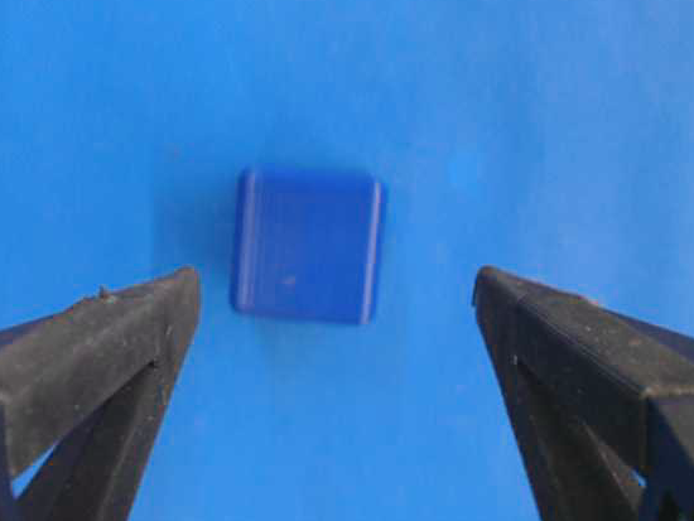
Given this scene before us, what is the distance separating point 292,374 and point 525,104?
11.2 cm

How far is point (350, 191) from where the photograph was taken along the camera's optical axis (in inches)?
8.37

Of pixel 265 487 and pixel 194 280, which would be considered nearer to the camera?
pixel 194 280

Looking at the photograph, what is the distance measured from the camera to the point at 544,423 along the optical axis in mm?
135

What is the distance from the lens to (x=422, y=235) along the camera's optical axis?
0.253 m

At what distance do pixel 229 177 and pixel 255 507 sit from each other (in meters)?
0.107

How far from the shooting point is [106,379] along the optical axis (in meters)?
0.121

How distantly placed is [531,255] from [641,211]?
0.037 meters

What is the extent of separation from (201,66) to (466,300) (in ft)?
0.361

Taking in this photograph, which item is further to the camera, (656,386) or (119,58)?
(119,58)

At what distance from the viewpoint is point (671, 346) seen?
111 millimetres

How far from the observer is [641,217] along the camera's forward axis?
0.256 meters

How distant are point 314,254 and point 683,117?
0.128 m

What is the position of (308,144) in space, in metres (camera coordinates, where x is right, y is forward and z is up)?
(-0.012, 0.248, 0.036)

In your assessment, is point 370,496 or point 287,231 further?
point 370,496

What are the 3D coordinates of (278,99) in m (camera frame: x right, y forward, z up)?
(-0.021, 0.245, 0.049)

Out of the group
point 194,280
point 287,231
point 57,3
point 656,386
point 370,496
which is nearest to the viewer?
point 656,386

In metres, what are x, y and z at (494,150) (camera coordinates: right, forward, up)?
(0.046, 0.251, 0.034)

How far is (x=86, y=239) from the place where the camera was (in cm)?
24.7

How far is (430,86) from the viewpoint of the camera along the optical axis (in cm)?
24.8

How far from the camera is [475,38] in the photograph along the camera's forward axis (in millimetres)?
246

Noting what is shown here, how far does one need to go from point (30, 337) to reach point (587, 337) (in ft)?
0.264

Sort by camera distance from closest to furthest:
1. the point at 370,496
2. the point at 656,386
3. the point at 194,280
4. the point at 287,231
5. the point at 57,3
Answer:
the point at 656,386, the point at 194,280, the point at 287,231, the point at 57,3, the point at 370,496
